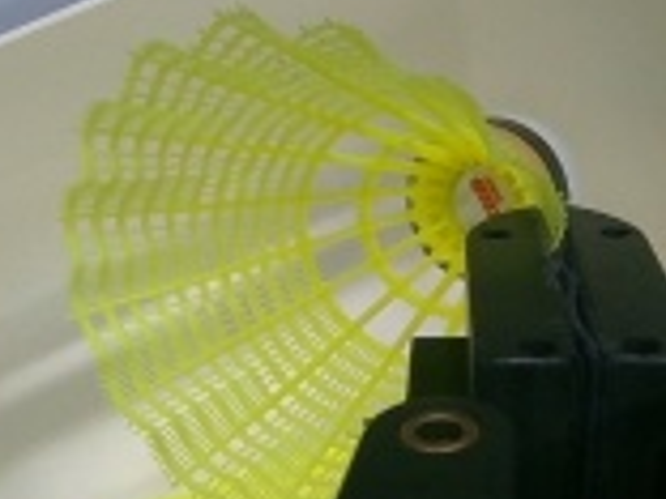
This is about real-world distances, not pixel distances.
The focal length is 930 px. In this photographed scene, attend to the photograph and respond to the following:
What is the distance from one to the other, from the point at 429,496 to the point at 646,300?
0.123ft

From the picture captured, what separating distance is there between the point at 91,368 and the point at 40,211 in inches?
1.74

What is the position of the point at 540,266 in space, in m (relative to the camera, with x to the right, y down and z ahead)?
(0.024, 0.002, 0.103)

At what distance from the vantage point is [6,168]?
0.224 m

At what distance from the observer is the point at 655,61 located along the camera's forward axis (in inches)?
11.09

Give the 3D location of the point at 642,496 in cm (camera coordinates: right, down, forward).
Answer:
(2.9, 2.3, 8.3)

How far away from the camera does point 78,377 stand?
0.256m

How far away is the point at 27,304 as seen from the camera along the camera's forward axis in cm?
25.8

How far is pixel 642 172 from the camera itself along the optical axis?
0.886 feet

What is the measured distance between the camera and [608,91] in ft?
0.915

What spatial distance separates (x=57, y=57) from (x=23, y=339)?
87 mm

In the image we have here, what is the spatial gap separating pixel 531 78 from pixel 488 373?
0.211 m

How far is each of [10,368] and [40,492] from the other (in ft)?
0.110

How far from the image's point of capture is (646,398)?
8.2cm

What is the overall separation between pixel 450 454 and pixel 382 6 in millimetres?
158

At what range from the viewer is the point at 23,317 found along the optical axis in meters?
0.258

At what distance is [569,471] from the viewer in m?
0.085

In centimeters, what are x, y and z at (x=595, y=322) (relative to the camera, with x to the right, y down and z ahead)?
(2.6, 0.7, 9.0)
